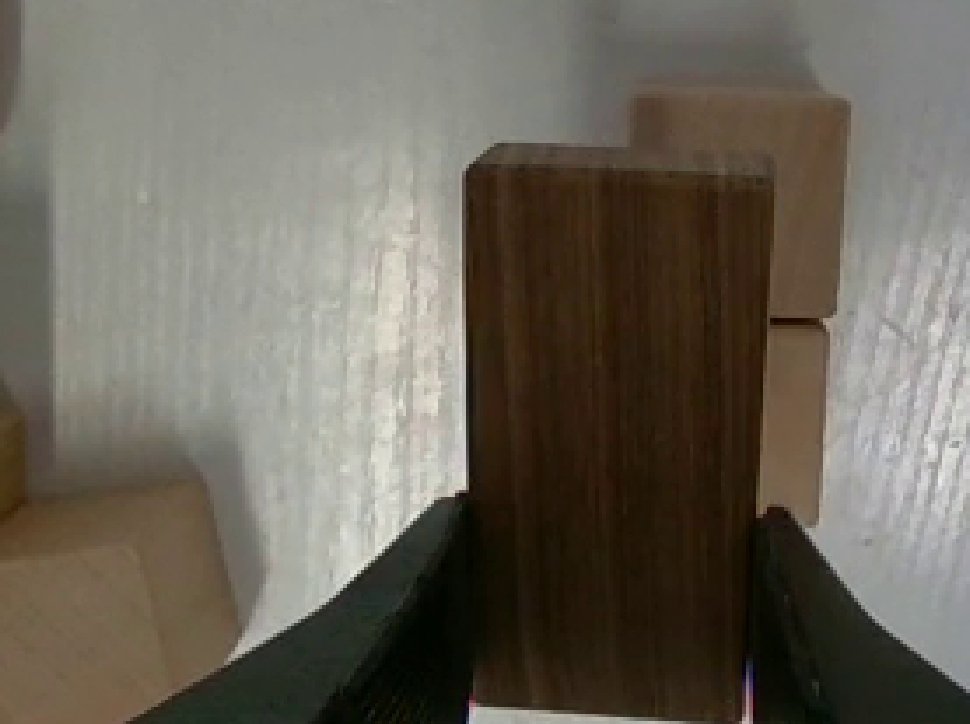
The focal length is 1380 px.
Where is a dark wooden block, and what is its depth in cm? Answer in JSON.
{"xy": [614, 424], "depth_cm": 13.6}
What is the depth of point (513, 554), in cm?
14.1
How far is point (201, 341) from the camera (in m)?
0.218
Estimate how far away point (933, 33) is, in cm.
20.7
